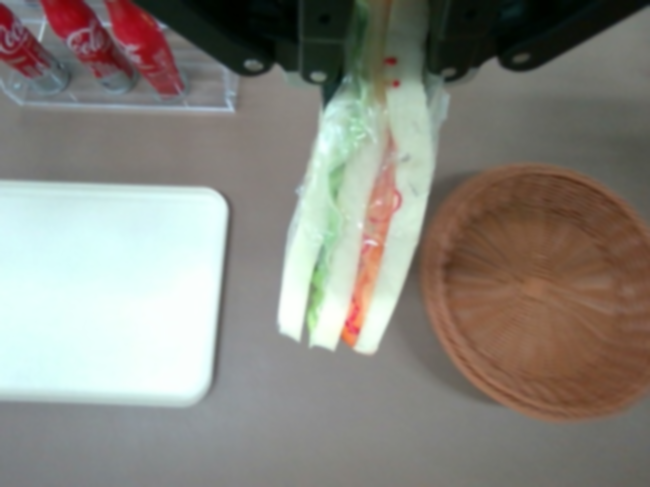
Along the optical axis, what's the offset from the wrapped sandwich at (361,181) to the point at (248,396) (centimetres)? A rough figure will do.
33 centimetres.

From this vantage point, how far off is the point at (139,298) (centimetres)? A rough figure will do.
48 centimetres.

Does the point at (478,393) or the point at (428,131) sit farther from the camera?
The point at (478,393).

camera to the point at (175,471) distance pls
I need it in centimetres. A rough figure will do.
44 centimetres.

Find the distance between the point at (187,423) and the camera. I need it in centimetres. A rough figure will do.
45 centimetres.

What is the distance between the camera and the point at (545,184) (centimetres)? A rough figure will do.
49 centimetres.

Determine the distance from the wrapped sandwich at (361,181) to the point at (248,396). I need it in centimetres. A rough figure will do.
40 centimetres.

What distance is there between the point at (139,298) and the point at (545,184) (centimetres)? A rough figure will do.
53 centimetres.

